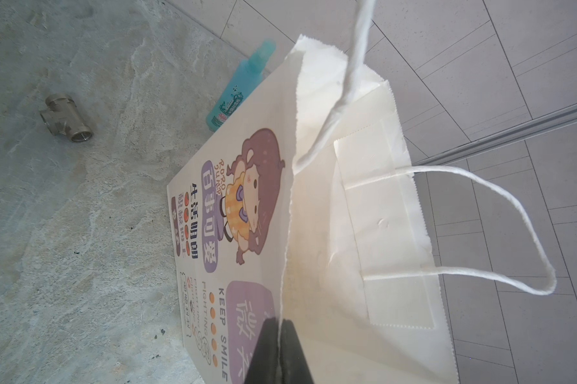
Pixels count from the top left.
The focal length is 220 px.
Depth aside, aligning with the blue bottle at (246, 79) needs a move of 3.3 cm to the left and 9.7 cm up.
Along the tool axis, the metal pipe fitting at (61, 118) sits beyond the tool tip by 20.5 cm.
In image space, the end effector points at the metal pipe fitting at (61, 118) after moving up.
